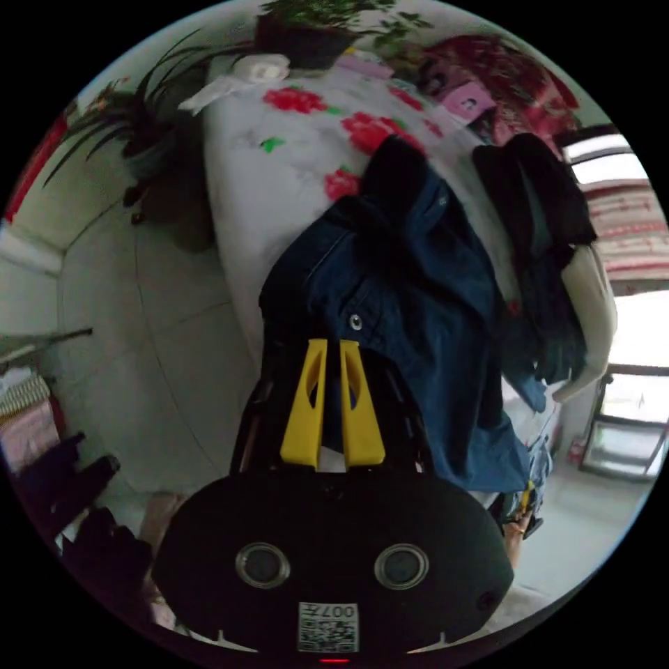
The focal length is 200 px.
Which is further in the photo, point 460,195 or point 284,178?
point 460,195

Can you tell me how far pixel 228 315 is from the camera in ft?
2.911

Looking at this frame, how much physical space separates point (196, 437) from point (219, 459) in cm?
19.1

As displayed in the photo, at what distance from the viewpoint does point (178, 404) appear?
2.642 ft

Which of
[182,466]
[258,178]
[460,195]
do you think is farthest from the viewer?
[182,466]

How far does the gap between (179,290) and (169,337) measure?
24.7 centimetres

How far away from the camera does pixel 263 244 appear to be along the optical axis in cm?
19.5

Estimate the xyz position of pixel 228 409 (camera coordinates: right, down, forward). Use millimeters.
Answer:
(-579, 361, 909)

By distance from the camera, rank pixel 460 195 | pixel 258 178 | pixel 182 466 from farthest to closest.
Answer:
pixel 182 466, pixel 460 195, pixel 258 178

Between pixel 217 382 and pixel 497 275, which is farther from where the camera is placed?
pixel 217 382

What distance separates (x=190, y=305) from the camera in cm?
81.6

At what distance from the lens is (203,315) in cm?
84.3

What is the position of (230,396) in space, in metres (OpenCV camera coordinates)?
(-0.563, 0.290, 0.910)

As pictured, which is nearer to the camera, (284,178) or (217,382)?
(284,178)

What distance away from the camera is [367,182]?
226mm

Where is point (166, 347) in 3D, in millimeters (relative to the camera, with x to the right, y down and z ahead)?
(-882, 32, 774)

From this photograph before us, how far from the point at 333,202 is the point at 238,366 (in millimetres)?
914

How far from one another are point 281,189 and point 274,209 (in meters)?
0.033

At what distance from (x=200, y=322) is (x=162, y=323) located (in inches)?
8.98

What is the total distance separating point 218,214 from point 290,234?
0.107m

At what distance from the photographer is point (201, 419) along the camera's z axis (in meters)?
0.856

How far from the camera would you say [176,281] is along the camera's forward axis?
0.783m

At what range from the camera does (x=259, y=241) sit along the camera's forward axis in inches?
7.63
